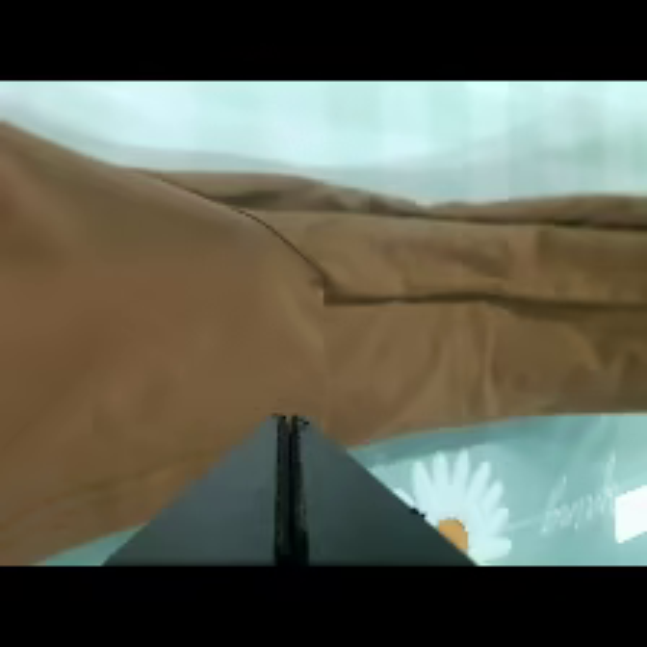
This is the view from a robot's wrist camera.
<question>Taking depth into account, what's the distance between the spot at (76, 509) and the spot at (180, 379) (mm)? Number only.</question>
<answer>69</answer>
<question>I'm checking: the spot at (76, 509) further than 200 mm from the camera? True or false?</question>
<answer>True.</answer>
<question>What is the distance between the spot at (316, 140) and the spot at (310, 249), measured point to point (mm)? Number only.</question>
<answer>60</answer>
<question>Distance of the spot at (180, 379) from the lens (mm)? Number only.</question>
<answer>308</answer>
